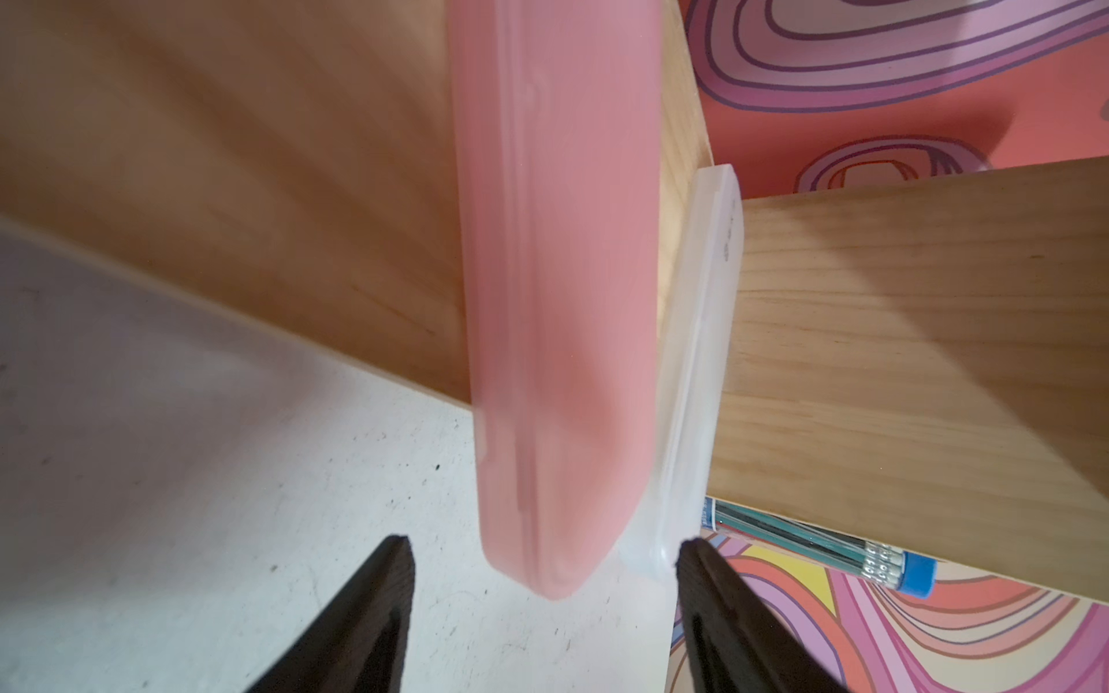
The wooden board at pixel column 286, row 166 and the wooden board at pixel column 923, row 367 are 27 centimetres apart.
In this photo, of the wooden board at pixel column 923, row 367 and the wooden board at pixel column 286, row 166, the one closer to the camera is the wooden board at pixel column 286, row 166.
